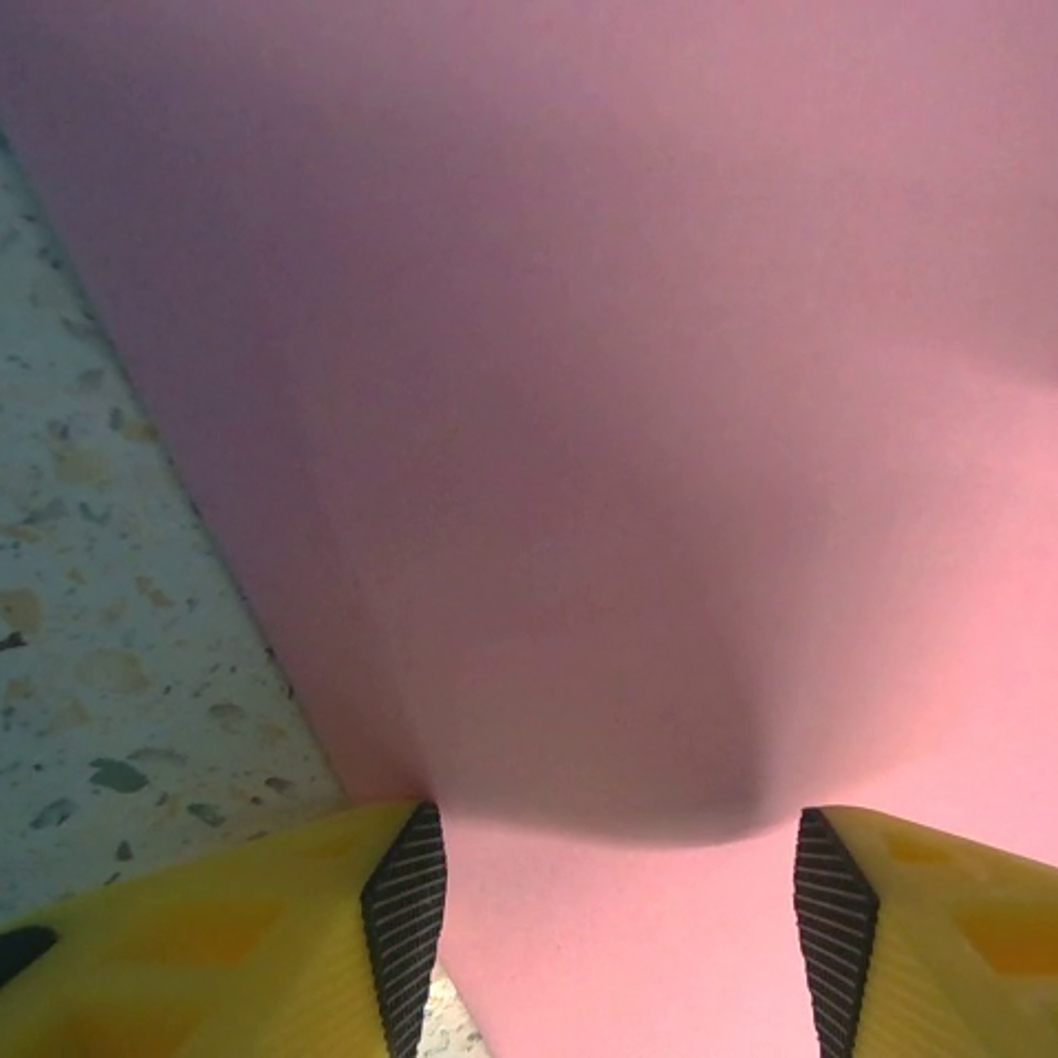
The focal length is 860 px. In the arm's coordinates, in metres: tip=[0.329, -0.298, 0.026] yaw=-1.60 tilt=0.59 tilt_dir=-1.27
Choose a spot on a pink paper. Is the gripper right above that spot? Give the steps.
Pink paper: pixel (635, 373)
Going straight down, the gripper lands at: (558, 780)
Offset right in the image ≈ 0.011 m
Offset up in the image ≈ 0.048 m
Image right, in the arm's axes = (cos(yaw), sin(yaw)) = (cos(-1.60), sin(-1.60)) = (-0.029, -1.000)
Image up, in the arm's axes = (-sin(yaw), cos(yaw)) = (1.000, -0.029)
Move = offset right · image right + offset up · image up = 0.011 · (-0.029, -1.000) + 0.048 · (1.000, -0.029) = (0.048, -0.012) m
New position = tip + move = (0.329, -0.298) + (0.048, -0.012) = (0.377, -0.310) m
Distance to move = √(0.048² + (-0.012)²) = 0.049 m
Lined up (within 0.02 m)? 0.049 ≥ 0.02, so no
